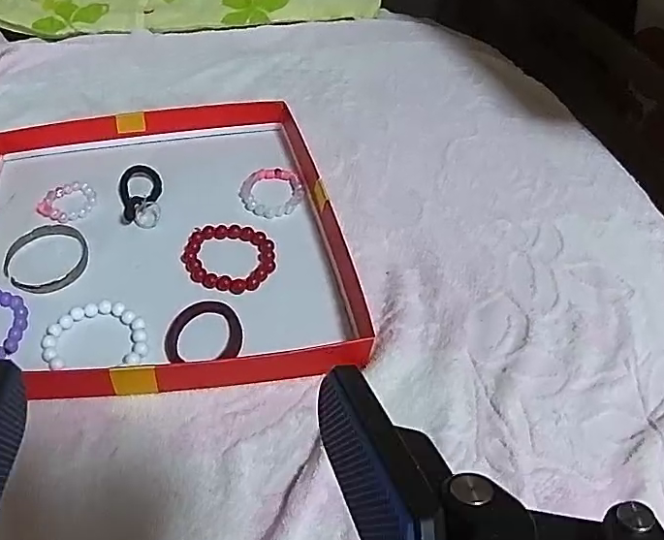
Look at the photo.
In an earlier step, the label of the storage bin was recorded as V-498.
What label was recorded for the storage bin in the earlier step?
V-498

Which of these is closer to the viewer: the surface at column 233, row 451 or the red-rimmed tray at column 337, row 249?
The surface at column 233, row 451.

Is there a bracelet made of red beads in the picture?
Yes, a bracelet of red beads is visible.

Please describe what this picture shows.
The picture shows a shallow box containing several bracelets and bands, resting on a pale, plush cloth, with dark gripper fingers visible at the lower edge.

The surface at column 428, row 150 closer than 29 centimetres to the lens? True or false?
False.

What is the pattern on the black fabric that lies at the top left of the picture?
The fabric at the top left is not black; it is light green with a pattern of brighter green leaves.

